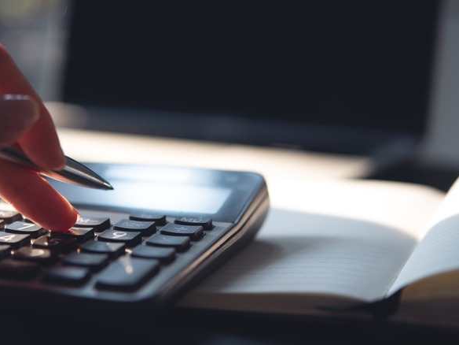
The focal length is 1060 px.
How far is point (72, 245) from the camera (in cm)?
34.0
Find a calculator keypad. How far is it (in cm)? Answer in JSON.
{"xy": [60, 251], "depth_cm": 33.4}
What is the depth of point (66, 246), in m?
0.34
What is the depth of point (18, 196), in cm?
37.2
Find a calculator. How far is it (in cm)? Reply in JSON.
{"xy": [86, 254], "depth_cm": 32.7}
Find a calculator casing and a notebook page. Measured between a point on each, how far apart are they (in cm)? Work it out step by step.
Calculator casing: at (89, 296), depth ≈ 29.9 cm
Notebook page: at (327, 242), depth ≈ 38.7 cm
Difference across the image ≈ 8.2 cm
Depth difference = 38.7 - 29.9 = 8.8 cm
Total distance = sqrt(difference across the image^2 + depth difference^2) = sqrt(8.2^2 + 8.8^2) = 12.0 cm
